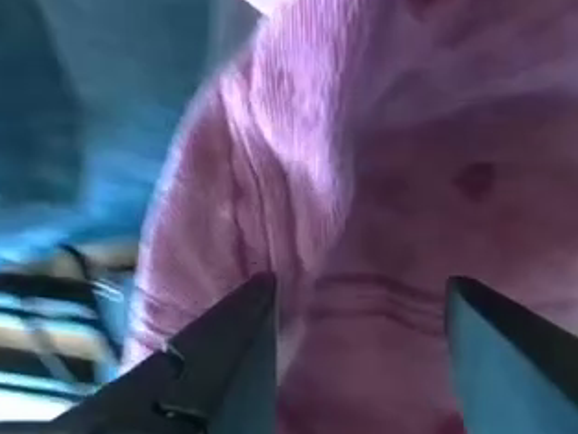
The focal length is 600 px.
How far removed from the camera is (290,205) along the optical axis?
0.118 meters

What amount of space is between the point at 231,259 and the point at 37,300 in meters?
0.249

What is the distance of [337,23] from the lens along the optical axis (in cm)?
10.9

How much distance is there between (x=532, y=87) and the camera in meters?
0.136

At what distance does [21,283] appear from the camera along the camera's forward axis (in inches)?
13.08

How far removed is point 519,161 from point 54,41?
0.176m

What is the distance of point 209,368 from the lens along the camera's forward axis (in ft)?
0.229

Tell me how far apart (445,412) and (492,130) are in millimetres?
68

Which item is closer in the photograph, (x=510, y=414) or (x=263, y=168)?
(x=510, y=414)

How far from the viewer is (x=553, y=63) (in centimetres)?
13.4

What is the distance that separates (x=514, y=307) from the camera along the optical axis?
0.297 ft

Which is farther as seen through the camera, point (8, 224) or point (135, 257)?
point (135, 257)

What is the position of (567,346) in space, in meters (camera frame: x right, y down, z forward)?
(0.037, 0.017, 0.076)

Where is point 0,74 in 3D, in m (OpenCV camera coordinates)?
(-0.105, -0.052, 0.222)

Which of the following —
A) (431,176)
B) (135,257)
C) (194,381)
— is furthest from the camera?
(135,257)

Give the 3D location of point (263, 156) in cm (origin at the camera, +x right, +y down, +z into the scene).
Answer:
(-0.5, -1.2, 11.8)

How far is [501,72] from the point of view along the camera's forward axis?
133 mm

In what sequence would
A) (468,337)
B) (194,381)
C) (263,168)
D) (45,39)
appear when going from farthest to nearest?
(45,39) → (263,168) → (468,337) → (194,381)

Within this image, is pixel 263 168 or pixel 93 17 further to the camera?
pixel 93 17

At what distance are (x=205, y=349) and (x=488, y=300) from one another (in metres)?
0.046

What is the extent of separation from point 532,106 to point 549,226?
3.0 cm

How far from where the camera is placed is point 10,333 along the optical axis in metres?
0.351

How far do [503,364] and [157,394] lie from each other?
46 mm
